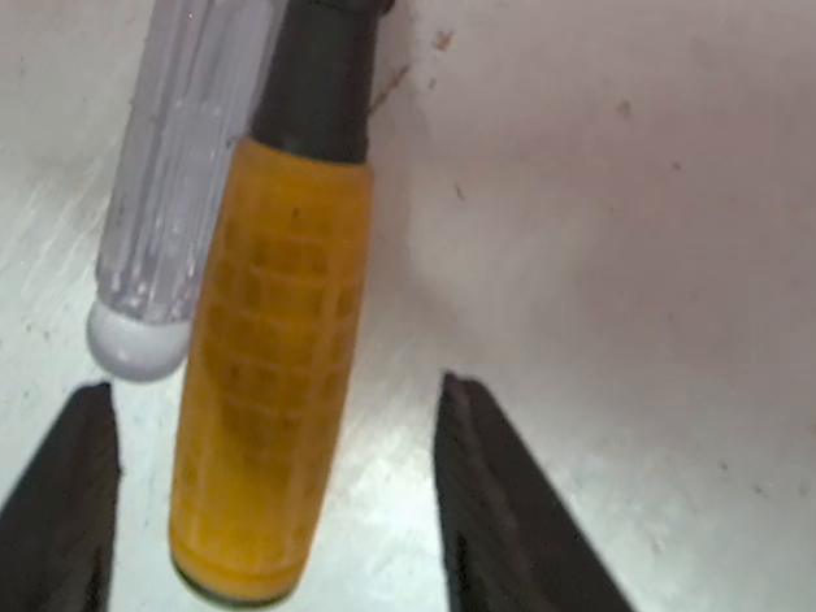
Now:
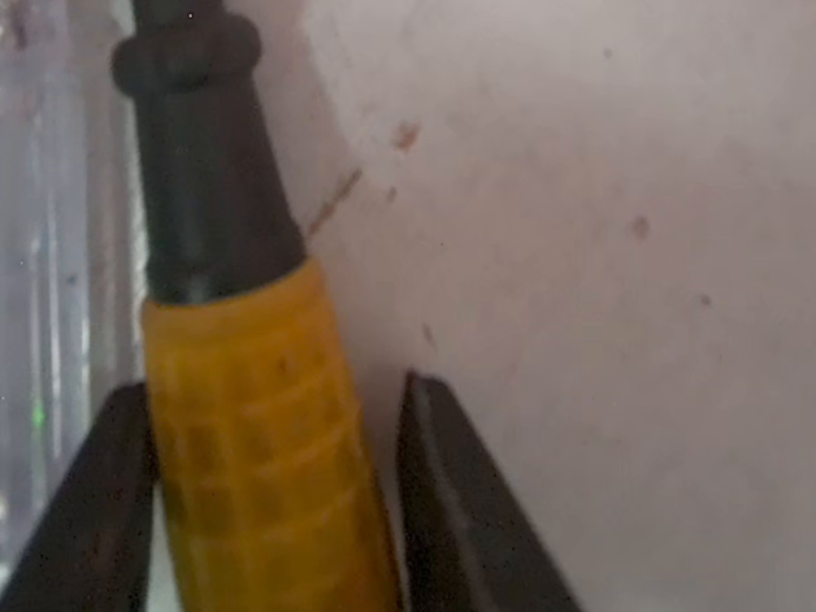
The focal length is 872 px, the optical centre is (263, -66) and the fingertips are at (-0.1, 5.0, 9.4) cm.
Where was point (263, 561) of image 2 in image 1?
[291, 341]
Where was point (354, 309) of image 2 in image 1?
[403, 172]
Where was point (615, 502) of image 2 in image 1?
[606, 323]
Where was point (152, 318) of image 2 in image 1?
[247, 151]
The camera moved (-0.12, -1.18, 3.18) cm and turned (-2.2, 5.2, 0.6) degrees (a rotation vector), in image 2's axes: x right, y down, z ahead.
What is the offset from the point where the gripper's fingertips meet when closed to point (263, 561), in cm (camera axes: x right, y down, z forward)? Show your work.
Match in image 1: (291, 341)
Lens distortion: small
With the camera's turn undone = (291, 341) rotated by (2.2, -5.2, -0.6) degrees = (216, 301)
Shift in y = 301 − 561 = -260 px
Pixels from centre = 301 − (-66) = 367 px
Depth = (focal length × move down − pixels from centre × move ahead) ÷ shift = (872 × (-1.18) − 367 × 3.18) ÷ (-260) = (-1028.96 − 1167.06) ÷ (-260) = -2196.02 ÷ (-260) = 8.4 cm
Right of the camera ≈ 0.0 cm
Down from the camera ≈ 5.7 cm
From the fingertips = (right, down, depth) − fingertips = (0.0, 5.7, 8.4) − (-0.1, 5.0, 9.4) = (0.1, 0.7, -1.0) cm
Is that point where the fingertips would close? yes
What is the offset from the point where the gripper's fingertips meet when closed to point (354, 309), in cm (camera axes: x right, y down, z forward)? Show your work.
Match in image 1: (403, 172)
Lens distortion: small
With the camera's turn undone = (403, 172) rotated by (2.2, -5.2, -0.6) degrees = (324, 133)
Shift in y = 133 − 309 = -176 px
Pixels from centre = 133 − (-66) = 199 px
Depth = (focal length × move down − pixels from centre × move ahead) ÷ shift = (872 × (-1.18) − 199 × 3.18) ÷ (-176) = (-1028.96 − 632.82) ÷ (-176) = -1661.78 ÷ (-176) = 9.4 cm
Right of the camera ≈ 1.0 cm
Down from the camera ≈ 3.8 cm
From the fingertips = (right, down, depth) − fingertips = (1.0, 3.8, 9.4) − (-0.1, 5.0, 9.4) = (1.1, -1.2, 0.0) cm
Is that point where the fingertips would close? maybe
